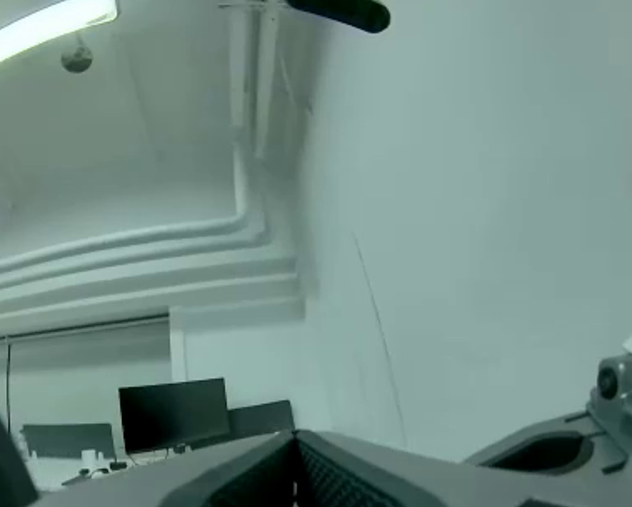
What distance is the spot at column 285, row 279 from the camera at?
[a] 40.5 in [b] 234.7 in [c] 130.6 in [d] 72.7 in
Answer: [d] 72.7 in
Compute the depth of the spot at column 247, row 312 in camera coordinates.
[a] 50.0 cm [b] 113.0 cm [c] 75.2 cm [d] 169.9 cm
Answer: [d] 169.9 cm
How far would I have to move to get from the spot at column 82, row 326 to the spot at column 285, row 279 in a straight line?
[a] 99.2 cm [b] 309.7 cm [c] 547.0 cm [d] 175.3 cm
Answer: [d] 175.3 cm
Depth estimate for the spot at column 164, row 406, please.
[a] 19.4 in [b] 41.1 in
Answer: [b] 41.1 in
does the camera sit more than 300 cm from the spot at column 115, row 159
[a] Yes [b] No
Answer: [b] No
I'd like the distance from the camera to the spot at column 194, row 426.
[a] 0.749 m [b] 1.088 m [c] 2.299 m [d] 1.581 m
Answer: [b] 1.088 m
